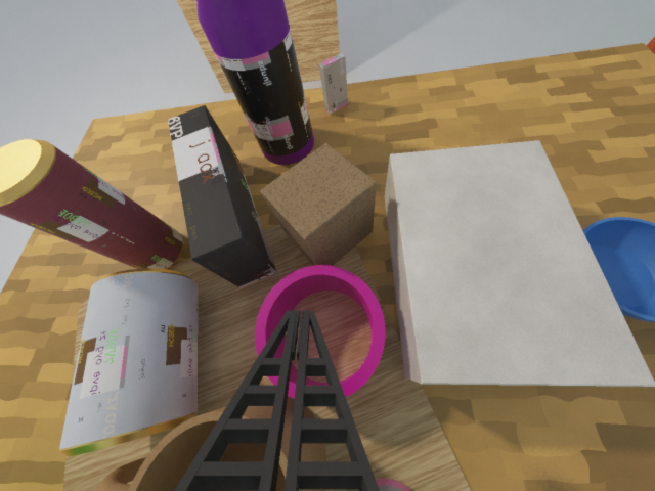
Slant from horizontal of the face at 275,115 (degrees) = 90
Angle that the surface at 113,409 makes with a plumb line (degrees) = 70
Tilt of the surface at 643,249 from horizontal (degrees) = 51
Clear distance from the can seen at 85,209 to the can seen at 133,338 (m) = 0.03
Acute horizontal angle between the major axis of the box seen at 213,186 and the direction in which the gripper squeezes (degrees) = 68
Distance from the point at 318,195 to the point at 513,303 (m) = 0.14
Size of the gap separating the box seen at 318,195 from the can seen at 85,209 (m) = 0.11
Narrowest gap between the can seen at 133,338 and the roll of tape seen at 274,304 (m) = 0.06
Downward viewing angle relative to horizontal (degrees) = 65
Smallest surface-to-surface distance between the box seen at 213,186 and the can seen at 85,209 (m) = 0.05
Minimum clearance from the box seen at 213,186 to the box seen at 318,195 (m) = 0.02
